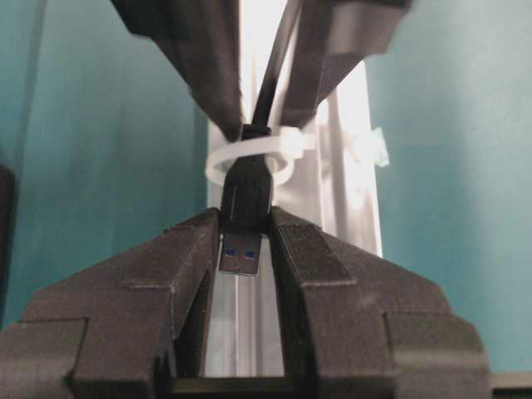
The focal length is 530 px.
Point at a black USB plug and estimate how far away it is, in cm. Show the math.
Location: (248, 184)
Edges: (239, 274), (251, 155)
Apparent size = √((251 − 239)² + (274 − 155)²) = 120 px
True size ≈ 3.7 cm
Depth = focal length × true size ÷ apparent size = 530 × 3.7 ÷ 120 = 16.3 cm
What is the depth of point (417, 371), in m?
0.066
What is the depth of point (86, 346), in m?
0.071
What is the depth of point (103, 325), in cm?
7.5
